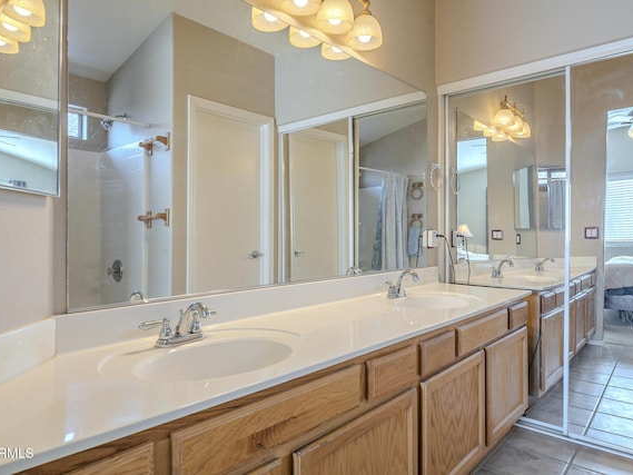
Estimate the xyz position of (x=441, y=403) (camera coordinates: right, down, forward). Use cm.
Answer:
(47, 62, 144)

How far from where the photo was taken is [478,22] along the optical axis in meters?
2.43

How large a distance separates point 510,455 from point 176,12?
8.10ft

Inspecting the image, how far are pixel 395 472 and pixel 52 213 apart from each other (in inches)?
50.0

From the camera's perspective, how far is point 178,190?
1.30m

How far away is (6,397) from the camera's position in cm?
72

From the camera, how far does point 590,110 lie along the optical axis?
215cm

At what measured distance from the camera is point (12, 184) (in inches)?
34.0

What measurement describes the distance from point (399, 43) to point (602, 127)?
1213 mm

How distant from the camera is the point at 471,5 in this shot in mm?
2467

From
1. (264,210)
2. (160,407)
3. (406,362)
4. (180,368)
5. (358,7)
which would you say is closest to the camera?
(160,407)

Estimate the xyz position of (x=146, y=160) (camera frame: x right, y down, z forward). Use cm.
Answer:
(-55, -25, 122)

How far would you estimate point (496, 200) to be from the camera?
8.36 feet

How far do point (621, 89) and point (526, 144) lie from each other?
502mm

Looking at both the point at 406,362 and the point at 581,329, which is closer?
the point at 406,362

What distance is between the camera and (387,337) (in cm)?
120

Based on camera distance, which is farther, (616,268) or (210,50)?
(616,268)

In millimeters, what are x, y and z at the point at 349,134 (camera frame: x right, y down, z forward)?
(175, -549, 2031)

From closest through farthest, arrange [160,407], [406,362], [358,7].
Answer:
[160,407]
[406,362]
[358,7]

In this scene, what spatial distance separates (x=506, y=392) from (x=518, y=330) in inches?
13.0

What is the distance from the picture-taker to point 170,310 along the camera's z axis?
1.23 m

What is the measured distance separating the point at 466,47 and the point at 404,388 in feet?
7.29
